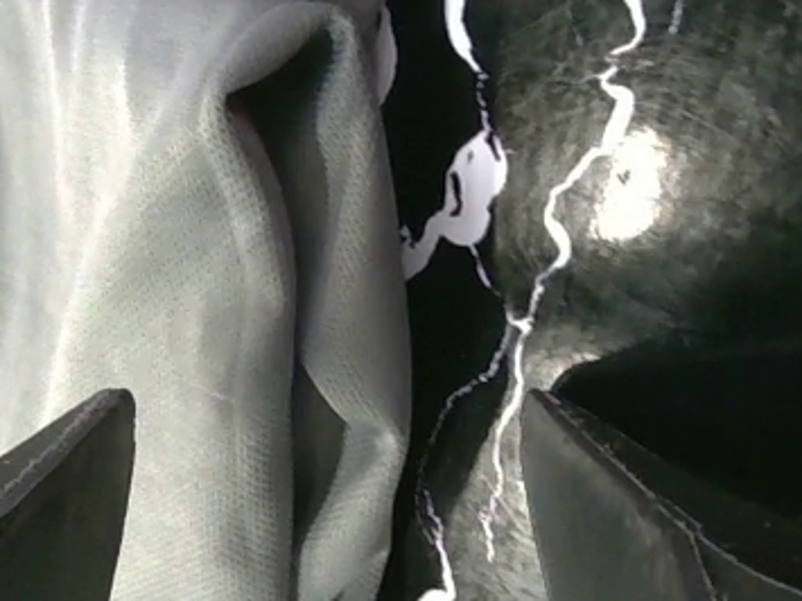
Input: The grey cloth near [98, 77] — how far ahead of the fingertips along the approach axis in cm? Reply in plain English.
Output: 6.1 cm along the approach axis.
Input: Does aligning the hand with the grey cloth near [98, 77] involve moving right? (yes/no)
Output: no
